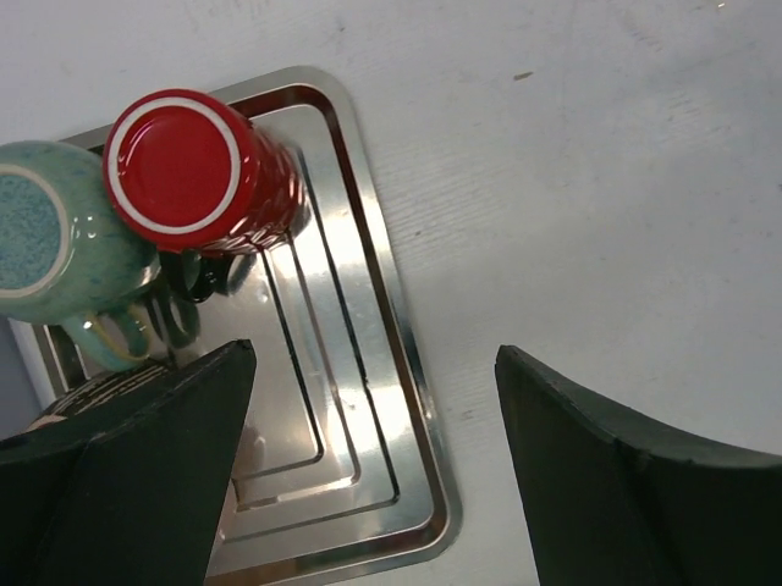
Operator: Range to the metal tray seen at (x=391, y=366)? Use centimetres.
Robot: about 33.2 cm
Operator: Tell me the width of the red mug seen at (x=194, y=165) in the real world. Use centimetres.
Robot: about 8.2 cm
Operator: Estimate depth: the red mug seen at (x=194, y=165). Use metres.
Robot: about 0.243 m
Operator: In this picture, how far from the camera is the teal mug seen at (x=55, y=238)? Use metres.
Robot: about 0.250 m
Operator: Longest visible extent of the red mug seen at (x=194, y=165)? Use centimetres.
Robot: about 11.6 cm
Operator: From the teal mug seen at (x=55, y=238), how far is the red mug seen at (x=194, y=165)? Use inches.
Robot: about 3.4 in
